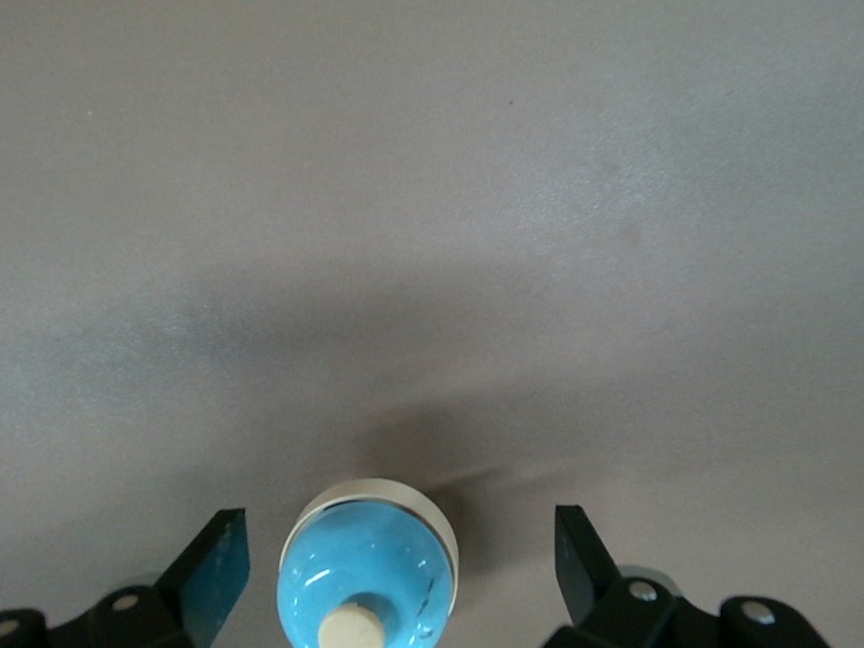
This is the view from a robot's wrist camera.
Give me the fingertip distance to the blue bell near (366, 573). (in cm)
roughly 1.9 cm
